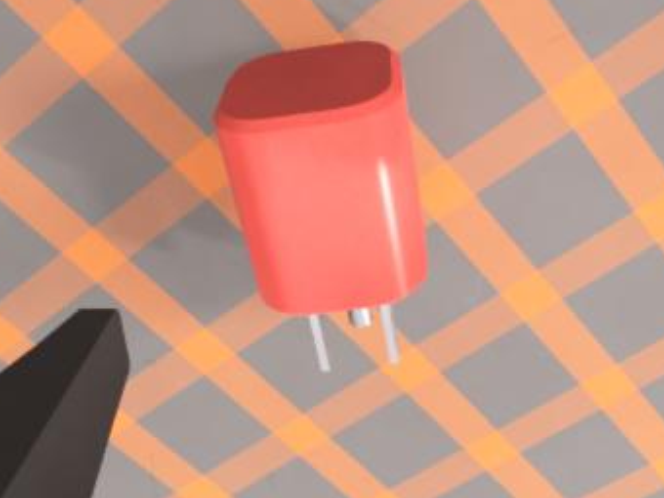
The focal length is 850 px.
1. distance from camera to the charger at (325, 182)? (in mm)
I'd say 128 mm.
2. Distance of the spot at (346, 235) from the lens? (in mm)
About 133 mm from the camera.
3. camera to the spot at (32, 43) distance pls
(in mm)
Somewhere near 152 mm.
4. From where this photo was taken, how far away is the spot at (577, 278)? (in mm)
Roughly 174 mm from the viewpoint.
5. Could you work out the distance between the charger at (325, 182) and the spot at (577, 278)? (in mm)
It comes to 71 mm.
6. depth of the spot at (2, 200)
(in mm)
Somewhere near 169 mm.
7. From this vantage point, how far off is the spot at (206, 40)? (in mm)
150 mm from the camera.
